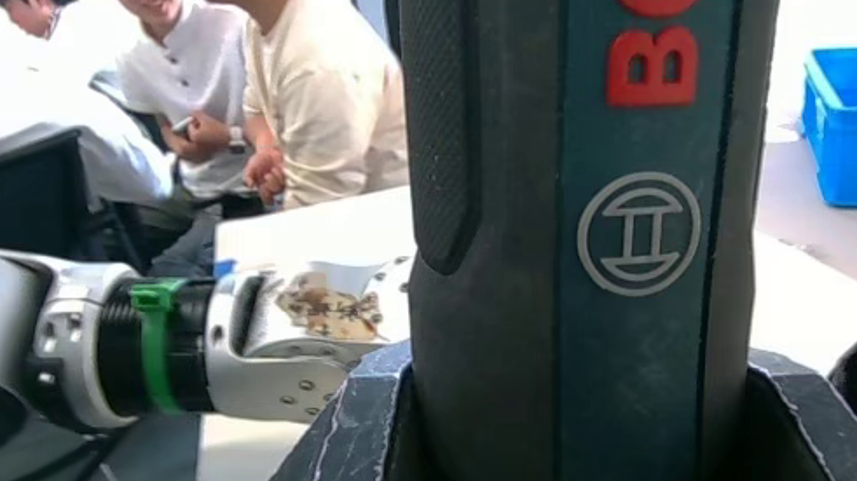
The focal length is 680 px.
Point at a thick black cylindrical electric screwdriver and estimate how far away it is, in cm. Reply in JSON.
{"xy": [589, 6], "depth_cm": 5.5}
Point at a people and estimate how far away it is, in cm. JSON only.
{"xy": [322, 126], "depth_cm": 100.8}
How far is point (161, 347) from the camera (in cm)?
25.8
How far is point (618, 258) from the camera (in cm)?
6.0
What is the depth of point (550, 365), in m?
0.063
